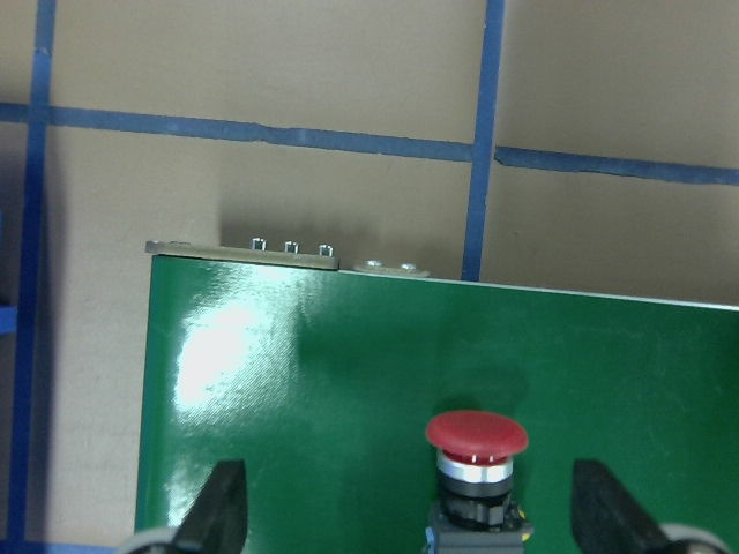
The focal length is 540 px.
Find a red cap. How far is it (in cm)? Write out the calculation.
Location: (476, 438)
Edges: (426, 430), (527, 444)
Size in pixels = sqrt((527 - 426)**2 + (444 - 430)**2) = 102 px
Real size ~ 4.1 cm
Distance from the camera = focal length * real size / size in pixels = 540 * 4.1 / 102 = 21.7 cm
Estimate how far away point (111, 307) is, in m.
0.29
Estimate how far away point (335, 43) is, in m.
0.29
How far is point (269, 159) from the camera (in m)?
0.29
